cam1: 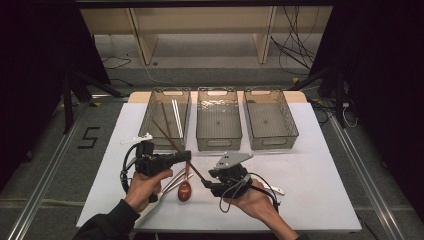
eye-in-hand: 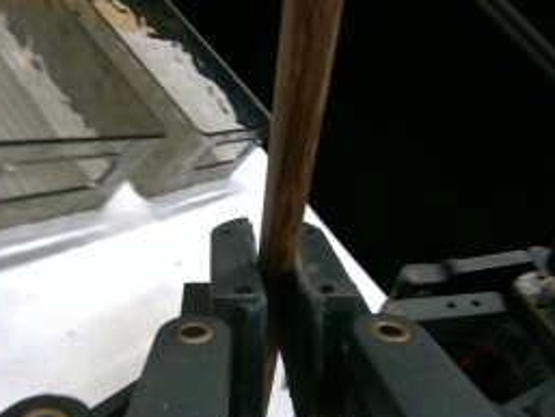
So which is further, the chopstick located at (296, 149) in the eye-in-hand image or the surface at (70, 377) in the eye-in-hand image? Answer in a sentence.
As for the chopstick located at (296, 149) in the eye-in-hand image and the surface at (70, 377) in the eye-in-hand image, the farther away is the surface at (70, 377) in the eye-in-hand image.

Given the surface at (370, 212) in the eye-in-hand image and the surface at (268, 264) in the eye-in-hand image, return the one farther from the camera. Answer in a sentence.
Of the surface at (370, 212) in the eye-in-hand image and the surface at (268, 264) in the eye-in-hand image, the one sitting further away is the surface at (370, 212) in the eye-in-hand image.

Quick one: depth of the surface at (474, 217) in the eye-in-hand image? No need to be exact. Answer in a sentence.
The depth at the surface at (474, 217) in the eye-in-hand image is 115cm.

